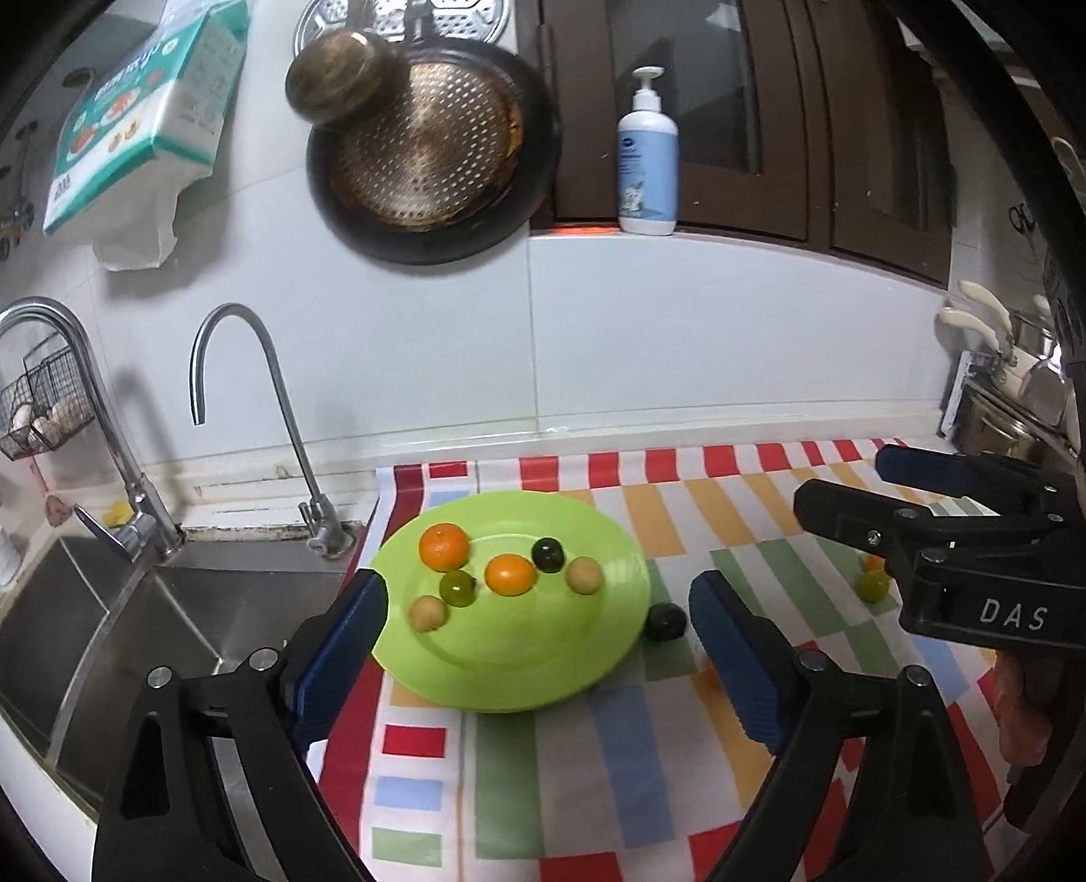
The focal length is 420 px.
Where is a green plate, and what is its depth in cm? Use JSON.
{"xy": [529, 650], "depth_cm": 26.2}
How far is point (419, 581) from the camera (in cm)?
31.5
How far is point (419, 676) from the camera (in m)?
0.232
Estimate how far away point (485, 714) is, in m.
0.224
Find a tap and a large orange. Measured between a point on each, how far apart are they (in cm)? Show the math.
Tap: pixel (330, 540), depth ≈ 35.8 cm
Large orange: pixel (442, 546), depth ≈ 31.7 cm
Offset in the image plane ≈ 12.4 cm
Depth offset = 35.8 − 31.7 = 4.1 cm
Straight-line distance = √(offset in the image plane² + depth offset²) = √(12.4² + 4.1²) = 13.1 cm
